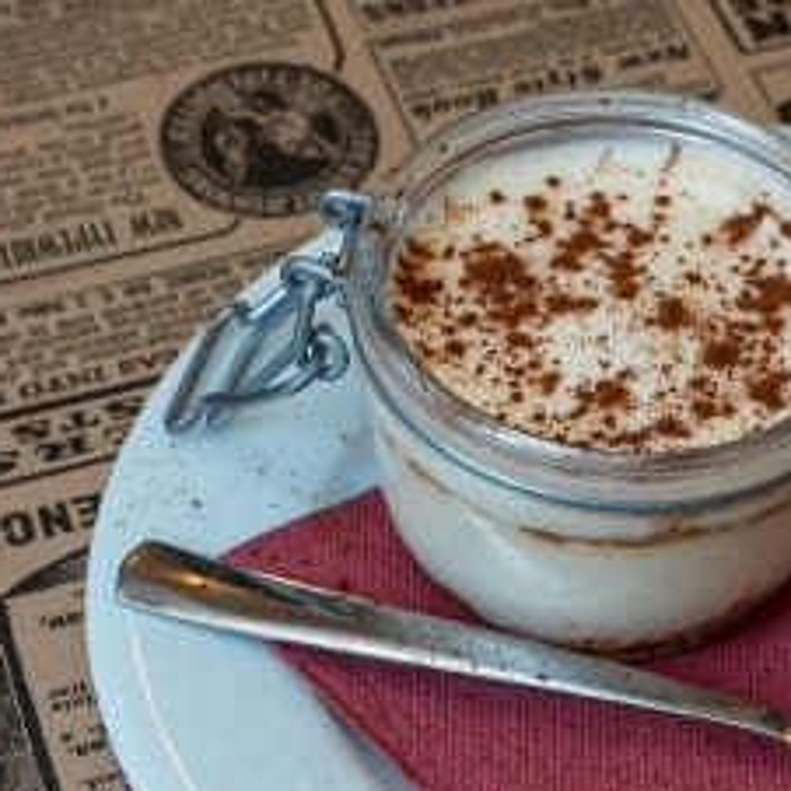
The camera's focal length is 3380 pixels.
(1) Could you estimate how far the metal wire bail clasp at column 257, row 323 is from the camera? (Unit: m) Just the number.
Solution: 0.453
